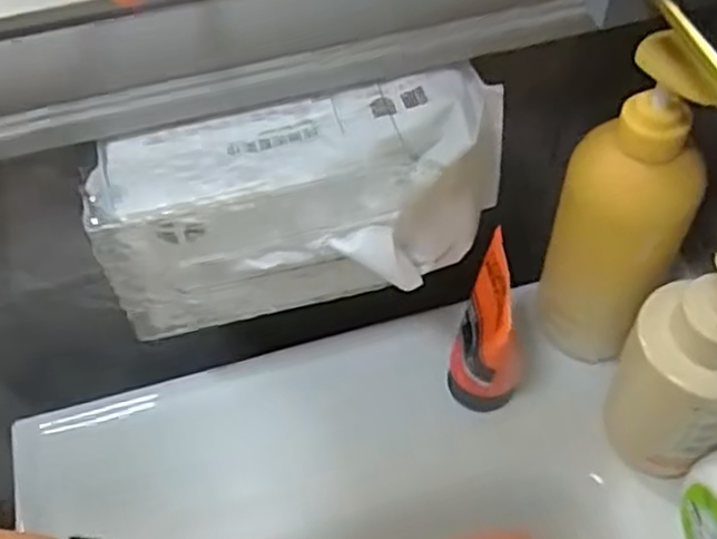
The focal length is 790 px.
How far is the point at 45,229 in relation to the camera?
50.1 centimetres

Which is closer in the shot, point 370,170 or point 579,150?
point 370,170

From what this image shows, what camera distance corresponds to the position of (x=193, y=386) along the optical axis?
574 millimetres

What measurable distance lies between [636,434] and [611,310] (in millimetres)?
81

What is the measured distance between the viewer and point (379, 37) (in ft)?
1.379

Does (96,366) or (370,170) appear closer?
(370,170)

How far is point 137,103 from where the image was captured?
0.415m

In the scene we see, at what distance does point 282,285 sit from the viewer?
469 millimetres

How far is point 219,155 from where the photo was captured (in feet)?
1.394

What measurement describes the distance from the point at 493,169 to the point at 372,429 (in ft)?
0.721

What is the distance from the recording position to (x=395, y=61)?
432mm

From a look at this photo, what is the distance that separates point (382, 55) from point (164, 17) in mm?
115

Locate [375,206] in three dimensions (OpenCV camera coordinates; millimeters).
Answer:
(9, -34, 433)

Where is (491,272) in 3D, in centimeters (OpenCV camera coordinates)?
(8.1, 0.2, 48.1)

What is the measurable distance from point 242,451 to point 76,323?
160 millimetres

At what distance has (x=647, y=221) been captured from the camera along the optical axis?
1.451 ft

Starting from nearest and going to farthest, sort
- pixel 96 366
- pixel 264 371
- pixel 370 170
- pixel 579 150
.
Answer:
pixel 370 170
pixel 579 150
pixel 264 371
pixel 96 366

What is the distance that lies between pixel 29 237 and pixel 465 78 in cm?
29.0

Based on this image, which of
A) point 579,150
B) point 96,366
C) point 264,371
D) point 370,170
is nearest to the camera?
point 370,170

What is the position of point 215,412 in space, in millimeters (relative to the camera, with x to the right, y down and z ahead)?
(-106, 106, 578)

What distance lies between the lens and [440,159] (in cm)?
44.4

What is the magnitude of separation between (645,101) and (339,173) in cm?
16.6

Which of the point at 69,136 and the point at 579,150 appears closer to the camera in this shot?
the point at 69,136
